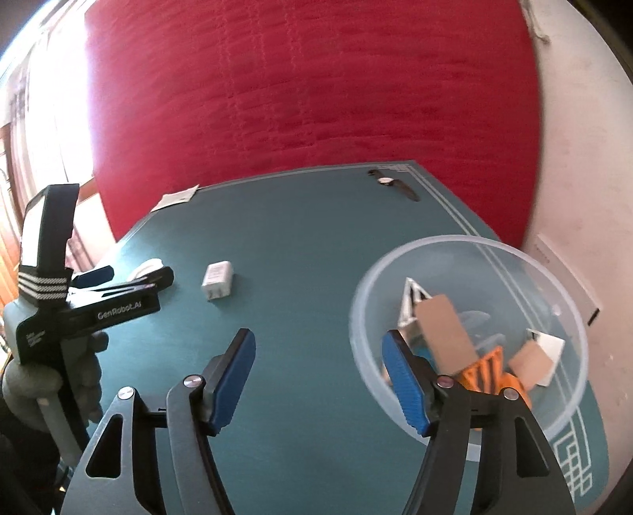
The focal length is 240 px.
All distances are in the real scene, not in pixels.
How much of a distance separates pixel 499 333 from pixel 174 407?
0.239 m

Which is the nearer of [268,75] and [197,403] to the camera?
[197,403]

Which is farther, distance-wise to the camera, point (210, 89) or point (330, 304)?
point (210, 89)

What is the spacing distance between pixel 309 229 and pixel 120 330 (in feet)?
1.016

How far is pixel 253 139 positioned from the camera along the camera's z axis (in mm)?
601

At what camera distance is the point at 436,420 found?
5.7 cm

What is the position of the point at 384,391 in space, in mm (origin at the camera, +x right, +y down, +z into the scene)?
(40, 73, 128)

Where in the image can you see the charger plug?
(217, 281)

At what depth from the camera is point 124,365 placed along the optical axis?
0.194 m

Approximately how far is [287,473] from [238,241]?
0.319 metres

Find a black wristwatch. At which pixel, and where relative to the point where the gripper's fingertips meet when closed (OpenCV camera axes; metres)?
(392, 183), offset (0.151, -0.208, 0.325)

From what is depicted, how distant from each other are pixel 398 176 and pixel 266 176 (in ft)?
1.141

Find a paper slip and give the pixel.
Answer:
(174, 200)

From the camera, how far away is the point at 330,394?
164 mm

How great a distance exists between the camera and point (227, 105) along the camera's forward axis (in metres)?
0.538

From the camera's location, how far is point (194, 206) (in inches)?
21.16

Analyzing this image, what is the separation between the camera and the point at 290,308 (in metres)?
0.240

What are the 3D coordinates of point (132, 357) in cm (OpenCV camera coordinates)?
(-20.7, 10.0, 20.2)

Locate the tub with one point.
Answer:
(148, 265)

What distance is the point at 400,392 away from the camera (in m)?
0.084

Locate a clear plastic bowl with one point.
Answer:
(467, 241)

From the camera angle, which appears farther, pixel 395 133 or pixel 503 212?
pixel 503 212
